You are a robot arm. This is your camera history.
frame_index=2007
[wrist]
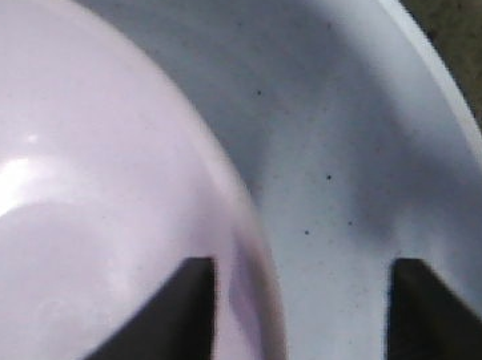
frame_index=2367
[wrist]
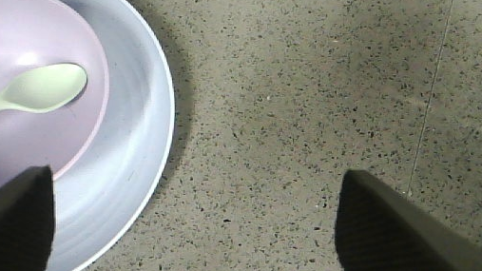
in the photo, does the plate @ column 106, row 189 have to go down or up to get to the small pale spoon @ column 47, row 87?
Up
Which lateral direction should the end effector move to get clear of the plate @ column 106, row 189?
Right
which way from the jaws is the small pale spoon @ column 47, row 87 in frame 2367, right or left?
Left
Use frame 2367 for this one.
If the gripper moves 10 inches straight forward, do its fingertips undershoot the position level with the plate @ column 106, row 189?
No
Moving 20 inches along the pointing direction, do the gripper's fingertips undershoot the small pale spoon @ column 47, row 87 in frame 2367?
No
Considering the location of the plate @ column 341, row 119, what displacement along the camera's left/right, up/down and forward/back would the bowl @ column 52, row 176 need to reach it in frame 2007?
Right: 2.6 inches, then up: 0.5 inches, then back: 0.4 inches
